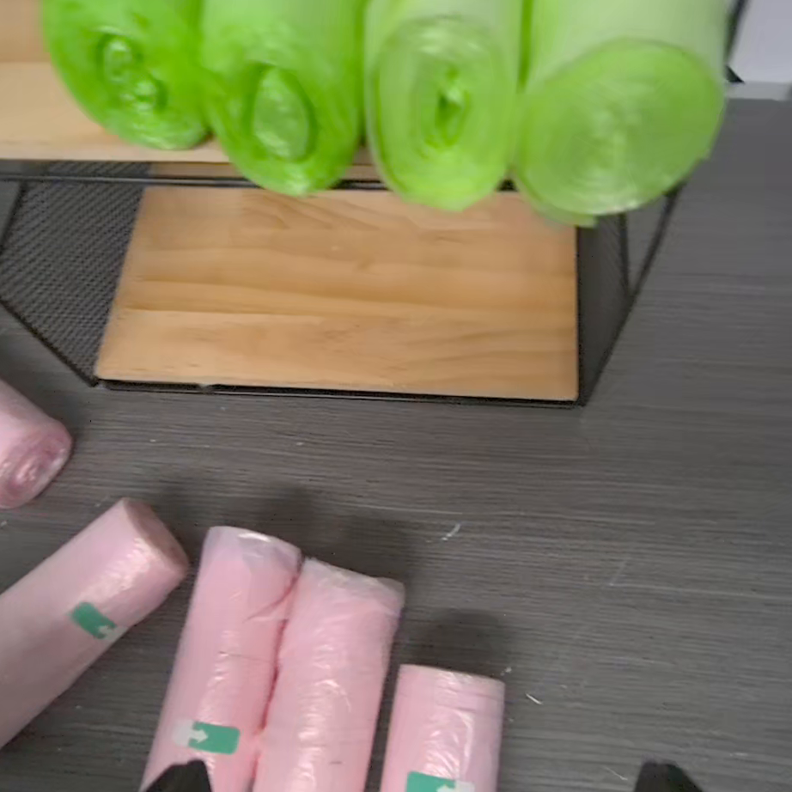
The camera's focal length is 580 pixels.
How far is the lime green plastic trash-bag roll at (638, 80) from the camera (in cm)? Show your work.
Physical size ≈ 4.5 cm
Edges: (526, 74), (723, 85)
Size in pixels = √((723 − 526)² + (85 − 74)²) = 197 px
Depth = focal length × physical size ÷ size in pixels = 580 × 4.5 ÷ 197 = 13.2 cm
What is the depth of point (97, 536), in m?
0.276
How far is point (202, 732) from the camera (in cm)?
24.4
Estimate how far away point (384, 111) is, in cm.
14.7
